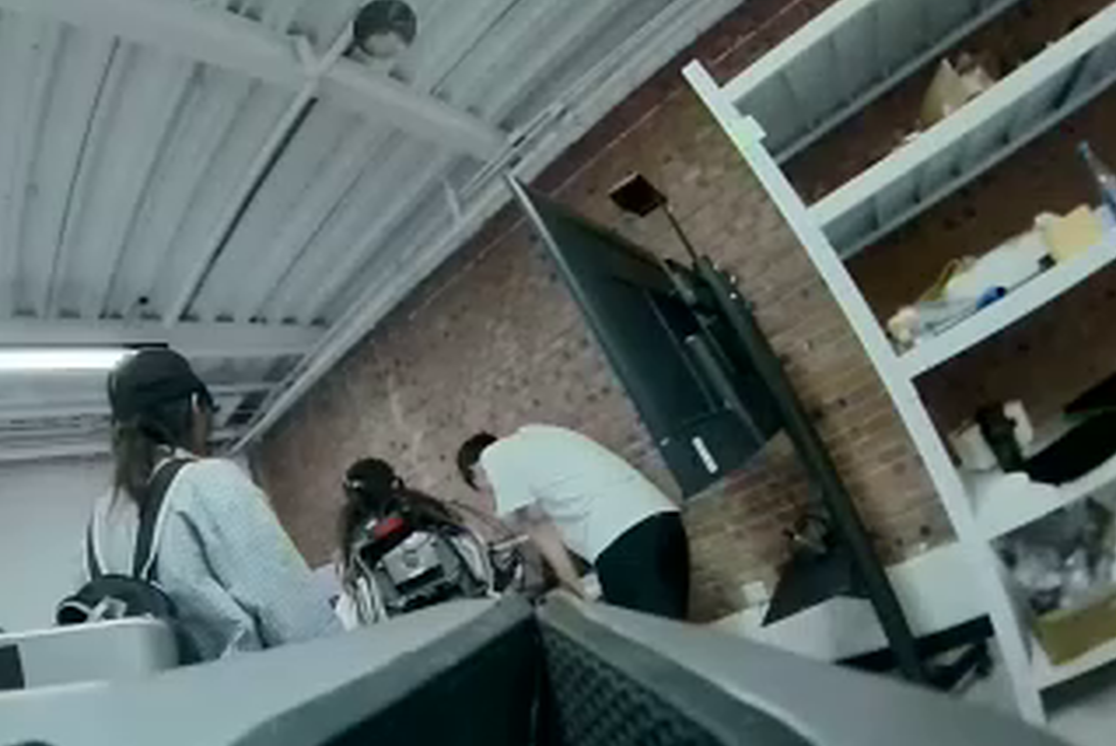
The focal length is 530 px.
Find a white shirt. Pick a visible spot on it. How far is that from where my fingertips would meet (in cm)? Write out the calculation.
Where the fingertips would meet: pixel (501, 598), depth ≈ 10.7 cm
White shirt: pixel (554, 471), depth ≈ 170.0 cm
Ahead = object depth − fingertip depth = 170.0 − 10.7 = 159.3 cm
Right of the fingertips ≈ 7.4 cm
Down from the fingertips ≈ 34.4 cm
Straight-line distance = √(ahead² + right² + down²) = √(159.3² + 7.4² + 34.4²) = 163.1 cm
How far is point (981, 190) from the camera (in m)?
1.432
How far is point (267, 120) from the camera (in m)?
1.987
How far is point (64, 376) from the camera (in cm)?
287.7
